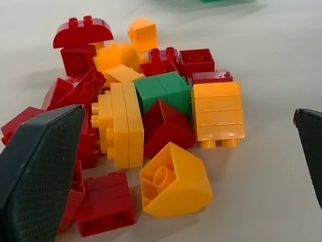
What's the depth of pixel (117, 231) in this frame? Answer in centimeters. 17.4
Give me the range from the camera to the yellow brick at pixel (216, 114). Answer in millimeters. 204
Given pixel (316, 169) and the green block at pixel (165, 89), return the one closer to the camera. pixel (316, 169)
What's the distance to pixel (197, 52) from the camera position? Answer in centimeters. 27.4
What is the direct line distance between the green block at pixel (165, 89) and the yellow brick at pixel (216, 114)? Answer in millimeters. 41
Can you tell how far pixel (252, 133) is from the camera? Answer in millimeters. 235
